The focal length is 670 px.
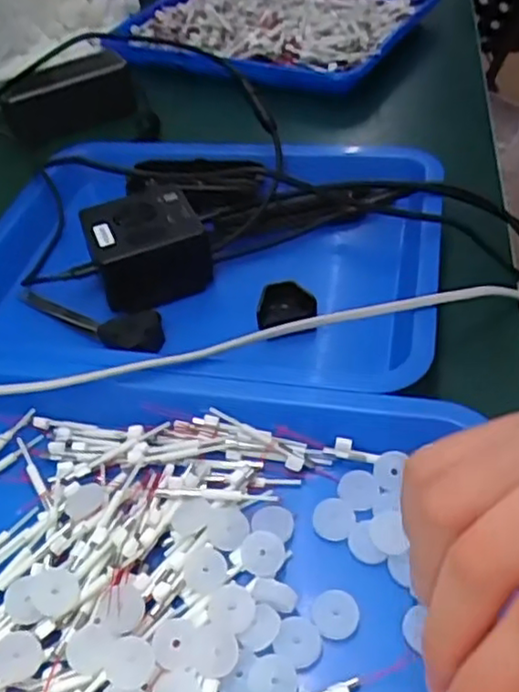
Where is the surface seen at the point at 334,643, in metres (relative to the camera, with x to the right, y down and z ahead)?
(0.033, 0.132, 0.296)

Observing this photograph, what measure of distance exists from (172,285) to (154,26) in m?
0.44

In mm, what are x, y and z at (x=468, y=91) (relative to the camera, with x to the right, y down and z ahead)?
(284, -345, 945)

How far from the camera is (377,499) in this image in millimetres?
348

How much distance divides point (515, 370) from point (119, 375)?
10.67 inches

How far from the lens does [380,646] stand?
0.29 meters

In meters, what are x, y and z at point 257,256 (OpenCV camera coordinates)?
(-0.002, -0.067, 0.504)

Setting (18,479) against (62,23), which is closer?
(18,479)

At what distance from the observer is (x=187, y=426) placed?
37.9 centimetres

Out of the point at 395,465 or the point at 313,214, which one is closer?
the point at 395,465

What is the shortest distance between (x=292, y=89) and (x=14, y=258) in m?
0.34

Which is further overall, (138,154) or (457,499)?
(138,154)

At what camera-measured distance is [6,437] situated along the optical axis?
38.2 centimetres

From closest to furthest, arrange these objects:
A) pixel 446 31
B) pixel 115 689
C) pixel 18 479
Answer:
pixel 115 689 < pixel 18 479 < pixel 446 31

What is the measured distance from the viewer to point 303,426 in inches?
14.44

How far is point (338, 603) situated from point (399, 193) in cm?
30.8

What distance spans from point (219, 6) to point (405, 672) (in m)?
0.68

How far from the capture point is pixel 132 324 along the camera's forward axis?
0.43m

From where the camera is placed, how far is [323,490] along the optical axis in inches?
14.15

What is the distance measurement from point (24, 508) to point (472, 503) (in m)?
0.26

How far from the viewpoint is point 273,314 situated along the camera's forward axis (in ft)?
1.50

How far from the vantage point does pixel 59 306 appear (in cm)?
47.2

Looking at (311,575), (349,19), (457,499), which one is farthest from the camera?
(349,19)
